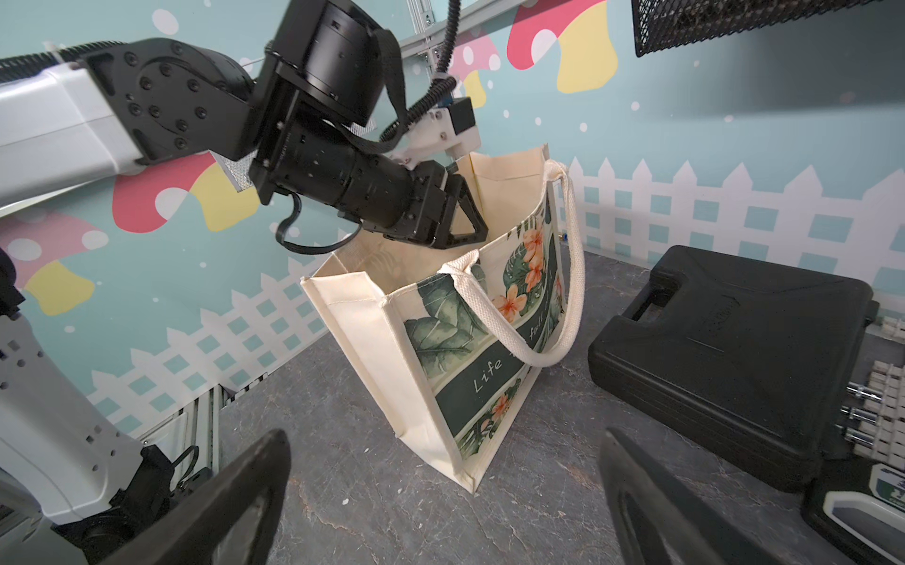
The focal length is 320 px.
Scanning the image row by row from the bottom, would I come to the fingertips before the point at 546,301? yes
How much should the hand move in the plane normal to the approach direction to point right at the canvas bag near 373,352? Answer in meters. 0.074 meters to the left; 0.119 meters down
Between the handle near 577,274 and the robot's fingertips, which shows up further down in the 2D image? the robot's fingertips
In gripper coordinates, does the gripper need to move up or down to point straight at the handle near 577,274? down
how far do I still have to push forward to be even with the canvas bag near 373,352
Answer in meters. 0.187 meters
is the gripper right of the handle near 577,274 no
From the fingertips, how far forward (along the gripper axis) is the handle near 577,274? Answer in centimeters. 25.2 centimeters
